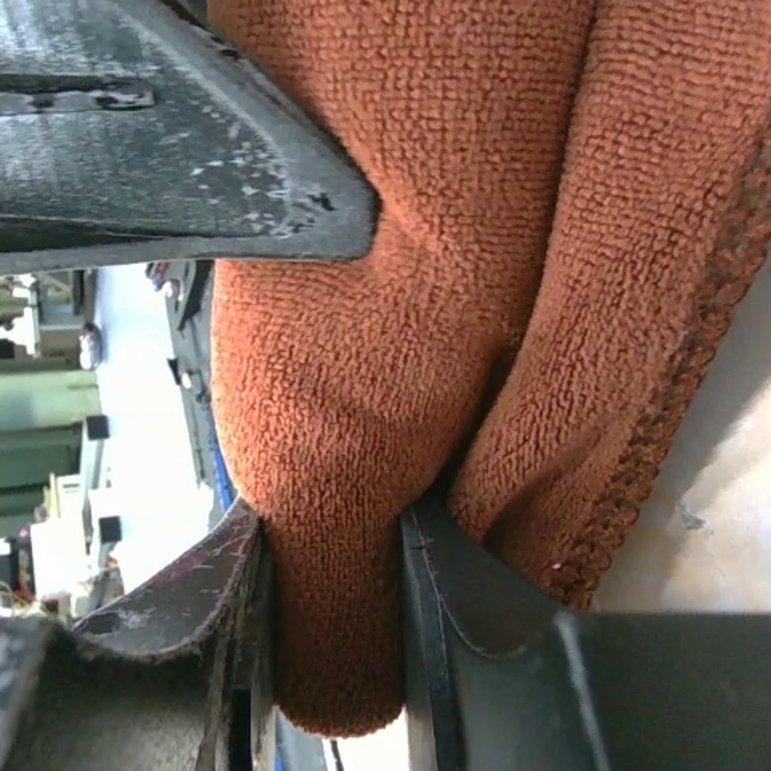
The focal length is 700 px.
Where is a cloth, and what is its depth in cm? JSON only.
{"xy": [575, 135], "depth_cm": 9.0}
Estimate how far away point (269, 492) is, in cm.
11.3
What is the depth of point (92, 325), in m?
0.786
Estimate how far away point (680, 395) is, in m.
0.096
